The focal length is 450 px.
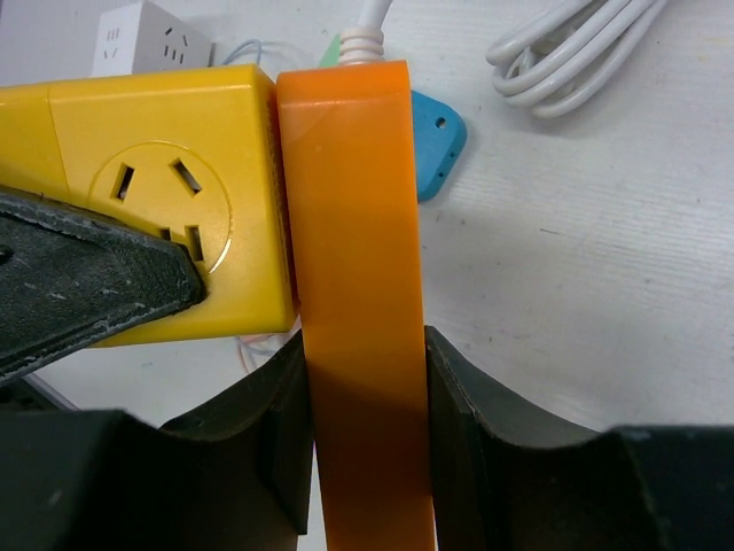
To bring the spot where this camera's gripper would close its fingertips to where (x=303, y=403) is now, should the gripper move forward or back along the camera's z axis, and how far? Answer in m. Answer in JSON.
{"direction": "back", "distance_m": 0.040}

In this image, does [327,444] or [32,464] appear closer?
[32,464]

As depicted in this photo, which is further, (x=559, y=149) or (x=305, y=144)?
(x=559, y=149)

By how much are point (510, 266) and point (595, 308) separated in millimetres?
47

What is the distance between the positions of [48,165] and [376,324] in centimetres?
7.9

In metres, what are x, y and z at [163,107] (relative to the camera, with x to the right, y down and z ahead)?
(-0.044, -0.036, 0.092)

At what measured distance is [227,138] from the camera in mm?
93

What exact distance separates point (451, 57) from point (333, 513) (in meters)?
0.249

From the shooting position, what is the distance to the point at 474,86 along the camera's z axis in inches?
10.16

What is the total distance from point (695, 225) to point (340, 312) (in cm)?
18.6

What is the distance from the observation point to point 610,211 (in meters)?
0.223

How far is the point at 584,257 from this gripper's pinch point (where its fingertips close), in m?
0.137

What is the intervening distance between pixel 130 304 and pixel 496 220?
201 millimetres

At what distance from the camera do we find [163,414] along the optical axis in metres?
0.388

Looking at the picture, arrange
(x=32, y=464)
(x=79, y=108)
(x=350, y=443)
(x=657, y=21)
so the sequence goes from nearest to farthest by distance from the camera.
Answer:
(x=32, y=464), (x=79, y=108), (x=350, y=443), (x=657, y=21)

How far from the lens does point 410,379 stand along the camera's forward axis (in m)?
0.115

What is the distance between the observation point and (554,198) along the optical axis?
0.236 metres

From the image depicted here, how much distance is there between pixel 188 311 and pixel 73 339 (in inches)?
0.89

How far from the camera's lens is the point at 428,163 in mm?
254

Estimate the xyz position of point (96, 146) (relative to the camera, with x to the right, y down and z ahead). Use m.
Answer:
(-0.058, -0.028, 0.093)

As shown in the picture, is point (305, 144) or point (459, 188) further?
point (459, 188)

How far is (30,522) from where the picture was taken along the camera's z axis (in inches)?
1.19

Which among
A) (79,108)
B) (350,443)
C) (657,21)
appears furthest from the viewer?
(657,21)

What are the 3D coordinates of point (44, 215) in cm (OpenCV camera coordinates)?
(-6.4, -1.3, 8.6)

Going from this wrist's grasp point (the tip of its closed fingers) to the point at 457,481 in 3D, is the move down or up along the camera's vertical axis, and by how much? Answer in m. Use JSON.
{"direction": "down", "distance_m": 0.020}

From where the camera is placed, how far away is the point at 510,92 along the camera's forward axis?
0.742ft

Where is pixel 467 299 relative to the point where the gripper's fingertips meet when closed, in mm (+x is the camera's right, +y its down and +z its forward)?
(53, -9, 109)
